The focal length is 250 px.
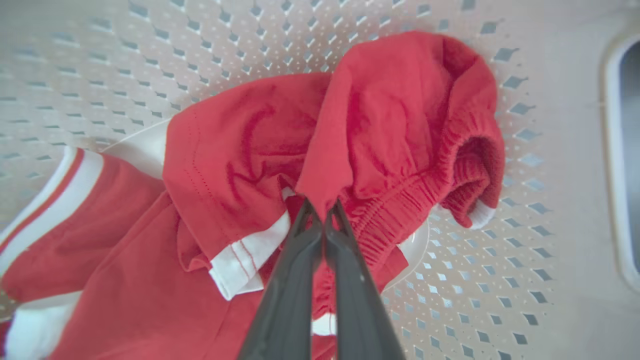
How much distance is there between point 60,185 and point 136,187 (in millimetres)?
35

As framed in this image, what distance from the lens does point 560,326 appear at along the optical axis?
0.111 meters

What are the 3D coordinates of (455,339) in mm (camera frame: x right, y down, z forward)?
(82, 90, 145)

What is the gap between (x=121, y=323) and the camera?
0.094 metres

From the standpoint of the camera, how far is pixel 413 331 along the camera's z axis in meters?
0.162

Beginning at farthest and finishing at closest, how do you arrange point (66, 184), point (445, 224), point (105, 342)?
point (445, 224)
point (66, 184)
point (105, 342)

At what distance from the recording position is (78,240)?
0.119 metres

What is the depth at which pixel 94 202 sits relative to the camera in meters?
0.128

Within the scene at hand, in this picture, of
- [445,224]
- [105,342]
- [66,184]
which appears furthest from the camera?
[445,224]

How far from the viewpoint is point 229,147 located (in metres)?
0.130

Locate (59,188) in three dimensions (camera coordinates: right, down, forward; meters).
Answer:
(-0.138, -0.002, 0.119)

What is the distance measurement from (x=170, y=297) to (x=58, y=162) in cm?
10.0

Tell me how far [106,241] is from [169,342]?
0.225 feet

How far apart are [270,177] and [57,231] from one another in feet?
0.368

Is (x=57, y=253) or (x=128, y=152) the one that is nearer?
(x=57, y=253)

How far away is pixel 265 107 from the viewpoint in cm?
14.1

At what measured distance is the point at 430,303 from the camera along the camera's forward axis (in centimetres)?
16.6

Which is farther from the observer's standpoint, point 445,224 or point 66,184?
point 445,224

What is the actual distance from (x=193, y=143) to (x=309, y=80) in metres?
0.075

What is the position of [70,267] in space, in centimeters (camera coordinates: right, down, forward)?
(-12.1, 3.6, 10.9)

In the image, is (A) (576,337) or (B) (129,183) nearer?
(A) (576,337)

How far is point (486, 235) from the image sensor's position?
5.64 inches
